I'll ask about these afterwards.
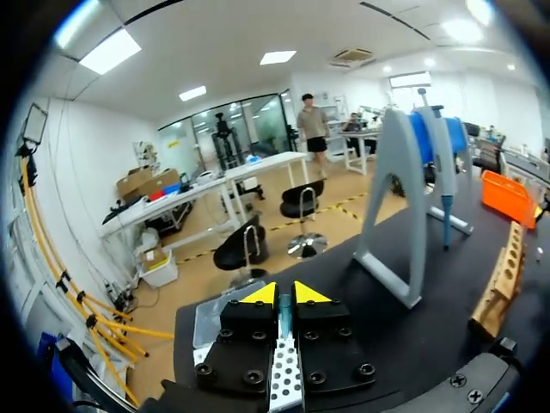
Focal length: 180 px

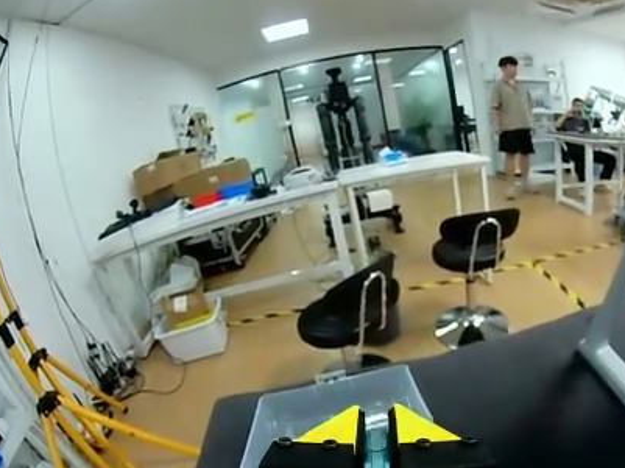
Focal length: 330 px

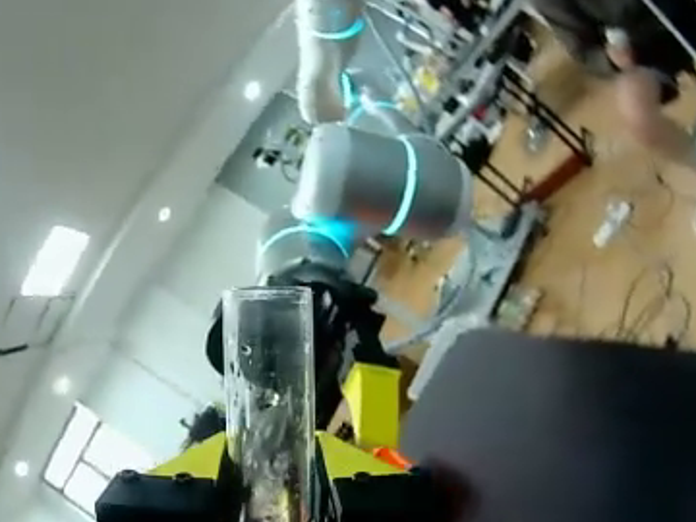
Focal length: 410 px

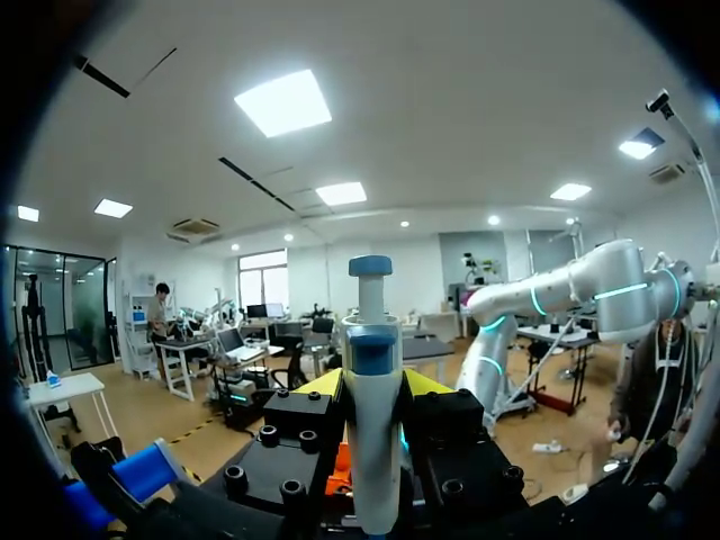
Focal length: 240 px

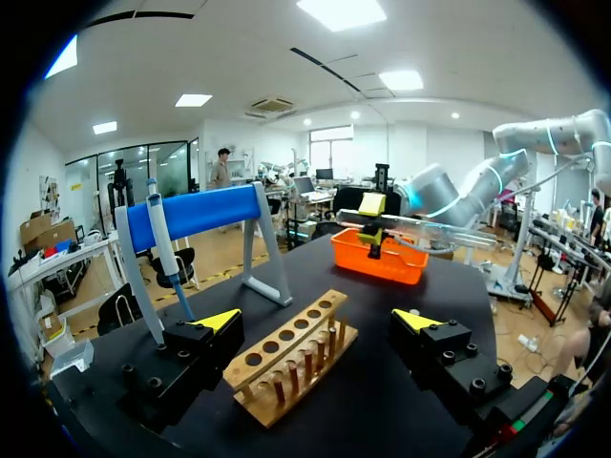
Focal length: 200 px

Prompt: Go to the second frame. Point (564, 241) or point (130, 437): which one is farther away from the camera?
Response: point (564, 241)

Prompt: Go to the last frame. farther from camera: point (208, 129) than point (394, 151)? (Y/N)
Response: N

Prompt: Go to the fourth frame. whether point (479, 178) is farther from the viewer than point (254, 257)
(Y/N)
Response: N

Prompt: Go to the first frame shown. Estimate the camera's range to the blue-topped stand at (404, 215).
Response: 0.43 m

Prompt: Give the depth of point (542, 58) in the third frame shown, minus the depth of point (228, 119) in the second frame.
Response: -1.85 m

